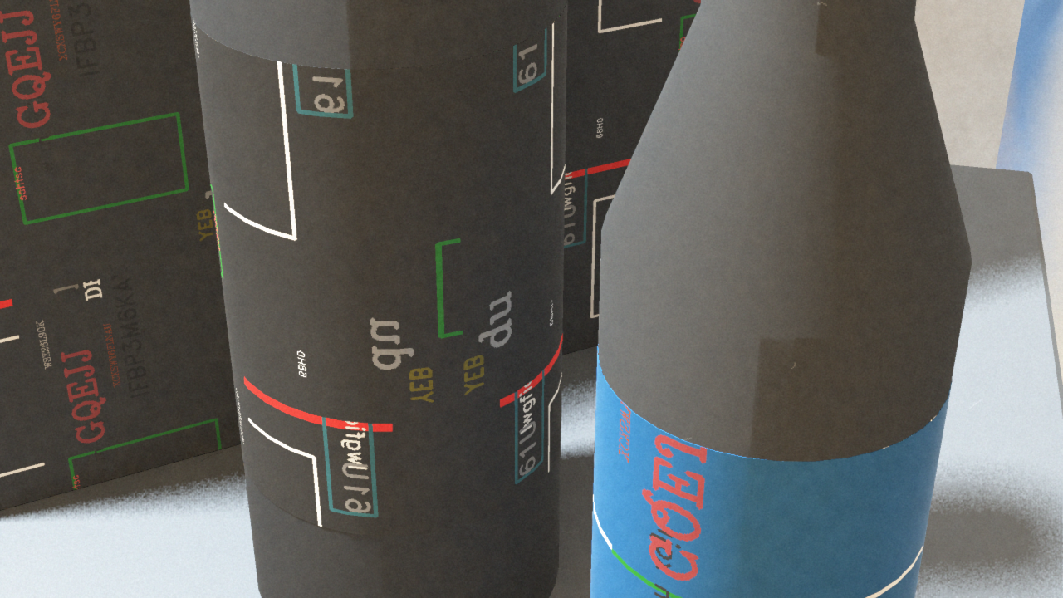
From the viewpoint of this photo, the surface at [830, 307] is 23 centimeters away.
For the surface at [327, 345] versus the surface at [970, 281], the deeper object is the surface at [970, 281].
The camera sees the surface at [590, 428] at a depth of 45 centimeters.
